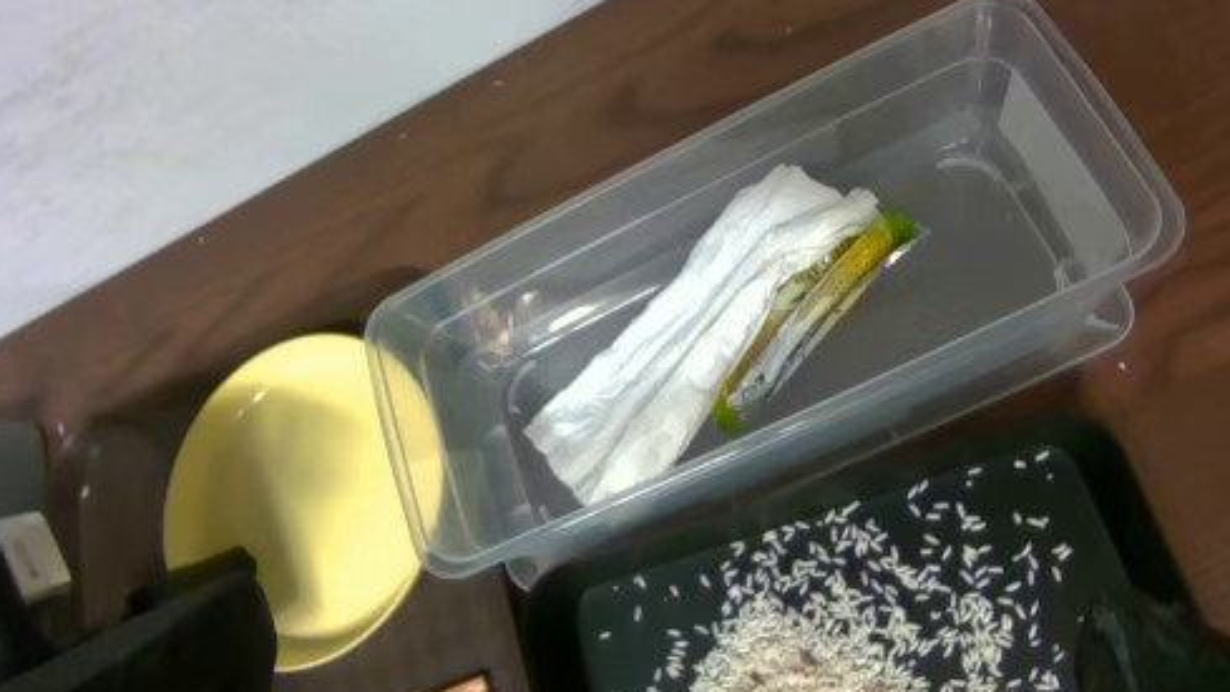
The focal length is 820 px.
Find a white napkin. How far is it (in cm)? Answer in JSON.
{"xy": [612, 429], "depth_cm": 41.0}
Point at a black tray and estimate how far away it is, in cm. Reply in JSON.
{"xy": [584, 600], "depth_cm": 41.0}
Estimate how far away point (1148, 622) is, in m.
0.08
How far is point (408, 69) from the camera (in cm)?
50.9
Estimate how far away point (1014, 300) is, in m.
0.39
